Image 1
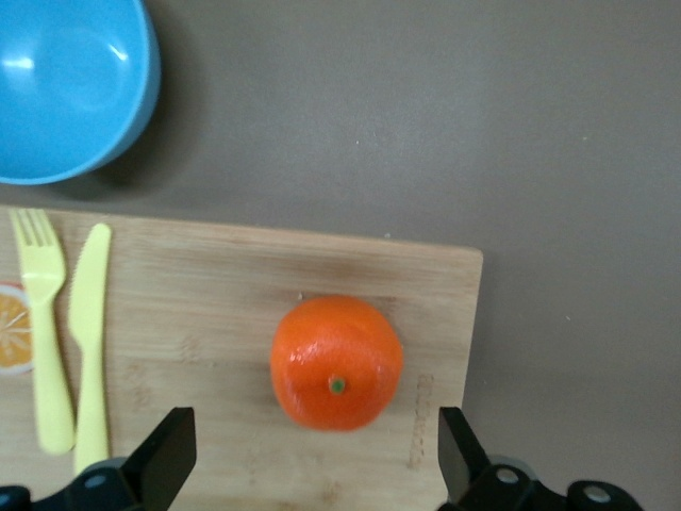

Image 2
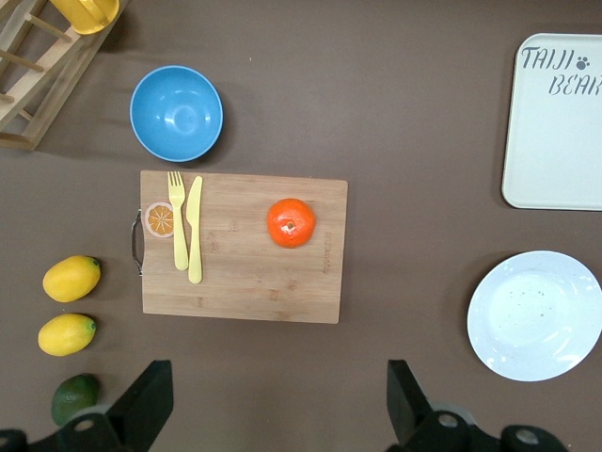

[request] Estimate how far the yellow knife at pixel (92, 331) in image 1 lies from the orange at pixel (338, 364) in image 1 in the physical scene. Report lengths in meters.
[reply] 0.164 metres.
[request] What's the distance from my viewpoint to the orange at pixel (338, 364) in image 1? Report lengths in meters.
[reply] 0.209 metres.
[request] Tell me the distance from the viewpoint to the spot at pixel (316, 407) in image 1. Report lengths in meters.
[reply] 0.213 metres.
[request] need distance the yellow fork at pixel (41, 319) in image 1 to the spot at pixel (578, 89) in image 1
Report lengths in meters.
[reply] 0.364 metres.
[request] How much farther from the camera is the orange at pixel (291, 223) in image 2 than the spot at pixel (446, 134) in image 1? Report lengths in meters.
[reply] 0.275 metres.
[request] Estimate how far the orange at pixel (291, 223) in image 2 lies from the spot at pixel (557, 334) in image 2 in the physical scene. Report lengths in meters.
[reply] 0.497 metres.
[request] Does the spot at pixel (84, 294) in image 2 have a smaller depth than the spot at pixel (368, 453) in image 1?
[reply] No.
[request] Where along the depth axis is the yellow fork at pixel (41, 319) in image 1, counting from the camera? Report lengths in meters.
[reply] 0.253 metres.
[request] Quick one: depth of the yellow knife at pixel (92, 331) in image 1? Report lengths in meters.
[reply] 0.258 metres.
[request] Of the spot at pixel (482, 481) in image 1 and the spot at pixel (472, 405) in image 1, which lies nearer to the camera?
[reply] The spot at pixel (482, 481) in image 1.
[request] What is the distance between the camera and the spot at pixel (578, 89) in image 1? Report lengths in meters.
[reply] 0.256 metres.
